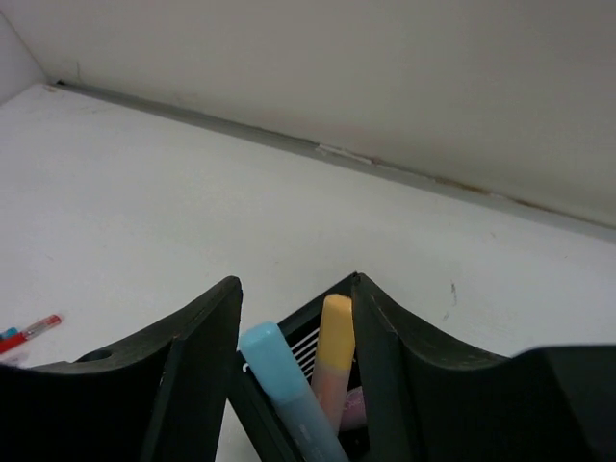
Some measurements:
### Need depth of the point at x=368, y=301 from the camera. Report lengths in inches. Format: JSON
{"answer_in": 4.3}

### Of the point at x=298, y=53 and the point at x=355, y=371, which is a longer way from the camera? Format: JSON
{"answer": "point at x=298, y=53"}

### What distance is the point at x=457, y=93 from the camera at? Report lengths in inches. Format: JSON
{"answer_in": 15.3}

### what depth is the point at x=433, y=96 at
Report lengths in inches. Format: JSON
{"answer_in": 15.9}

